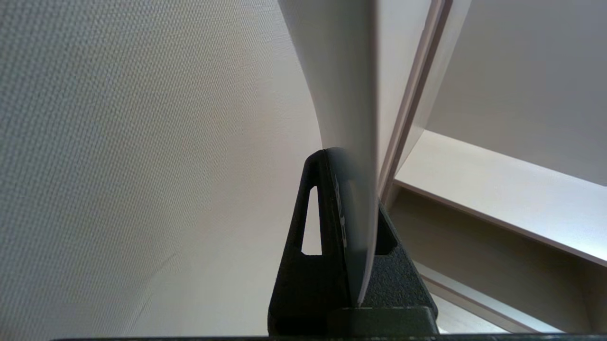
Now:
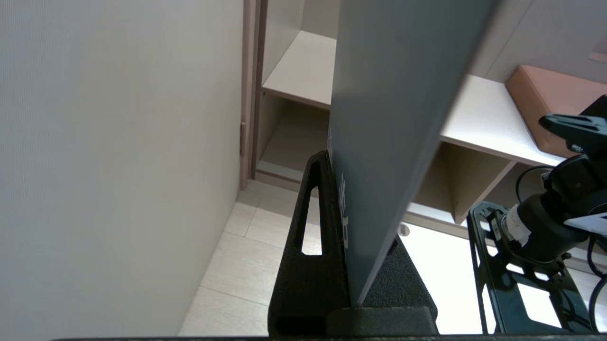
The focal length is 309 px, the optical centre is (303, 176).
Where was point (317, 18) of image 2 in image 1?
[442, 119]
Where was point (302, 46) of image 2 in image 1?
[427, 144]
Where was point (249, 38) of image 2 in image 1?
[394, 139]
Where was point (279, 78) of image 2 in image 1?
[407, 171]
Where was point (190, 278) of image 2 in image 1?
out of view
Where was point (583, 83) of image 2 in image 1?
out of view
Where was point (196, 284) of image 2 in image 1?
out of view
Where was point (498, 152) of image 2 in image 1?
out of view
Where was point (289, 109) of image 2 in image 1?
[401, 195]
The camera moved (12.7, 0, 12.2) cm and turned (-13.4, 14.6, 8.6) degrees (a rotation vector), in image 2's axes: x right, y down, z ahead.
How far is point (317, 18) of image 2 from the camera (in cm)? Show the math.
Same point in image 1: (442, 119)
Lens distortion: small
With the camera's turn undone = (442, 119) rotated by (13.4, -14.6, -8.6) degrees = (347, 32)
Parallax in x = 347 − 317 = 30 px
Pixels from centre = 347 − 303 = 44 px
Depth = (focal length × move right − pixels from centre × move ahead) / parallax = (309 × 12.7 − 44 × 12.2) / 30 = (3924.3 − 536.8) / 30 = 3387.5 / 30 = 112.9 cm
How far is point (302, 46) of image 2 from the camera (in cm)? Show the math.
Same point in image 1: (427, 144)
Lens distortion: small
With the camera's turn undone = (427, 144) rotated by (13.4, -14.6, -8.6) degrees = (335, 60)
Parallax in x = 335 − 302 = 33 px
Pixels from centre = 335 − 303 = 32 px
Depth = (focal length × move right − pixels from centre × move ahead) / parallax = (309 × 12.7 − 32 × 12.2) / 33 = (3924.3 − 390.4) / 33 = 3533.9 / 33 = 107.1 cm
